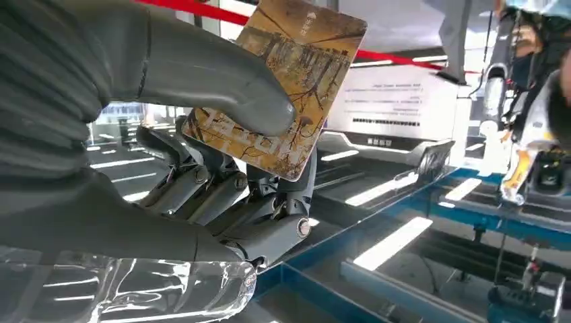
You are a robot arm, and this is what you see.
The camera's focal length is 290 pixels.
depth of point [516, 114] = 146 cm
depth to point [549, 168] = 143 cm
sensor-to-point [542, 150] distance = 141 cm
real distance point [549, 168] to point [542, 150] = 10 cm
